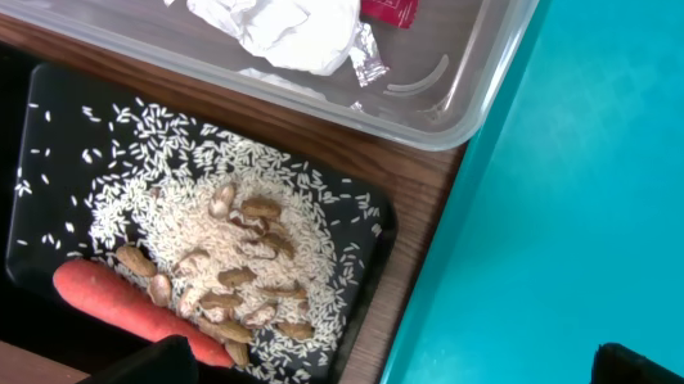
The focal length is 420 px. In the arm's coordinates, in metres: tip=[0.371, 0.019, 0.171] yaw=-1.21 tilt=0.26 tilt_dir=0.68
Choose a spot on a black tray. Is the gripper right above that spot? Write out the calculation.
Black tray: pixel (28, 317)
Where the gripper would land: (417, 208)
Offset right in the picture ≈ -0.279 m
Offset up in the picture ≈ -0.087 m
Picture right, in the arm's axes = (cos(yaw), sin(yaw)) = (cos(-1.21), sin(-1.21)) = (0.353, -0.936)
Picture up, in the arm's axes = (-sin(yaw), cos(yaw)) = (0.936, 0.353)
Move = offset right * picture right + offset up * picture up = -0.279 * (0.353, -0.936) + (-0.087) * (0.936, 0.353) = (-0.180, 0.230) m
New position = tip + move = (0.371, 0.019) + (-0.180, 0.230) = (0.191, 0.249) m
Distance to move = sqrt((-0.180)^2 + 0.230^2) = 0.292 m
Lined up (within 0.02 m)? 0.292 >= 0.02, so no
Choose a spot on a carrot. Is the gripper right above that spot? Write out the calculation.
Carrot: pixel (91, 288)
Where the gripper would land: (417, 208)
Offset right in the picture ≈ -0.216 m
Offset up in the picture ≈ -0.057 m
Picture right, in the arm's axes = (cos(yaw), sin(yaw)) = (cos(-1.21), sin(-1.21)) = (0.353, -0.936)
Picture up, in the arm's axes = (-sin(yaw), cos(yaw)) = (0.936, 0.353)
Move = offset right * picture right + offset up * picture up = -0.216 * (0.353, -0.936) + (-0.057) * (0.936, 0.353) = (-0.130, 0.182) m
New position = tip + move = (0.371, 0.019) + (-0.130, 0.182) = (0.241, 0.201) m
Distance to move = sqrt((-0.130)^2 + 0.182^2) = 0.224 m
Lined up (within 0.02 m)? 0.224 >= 0.02, so no
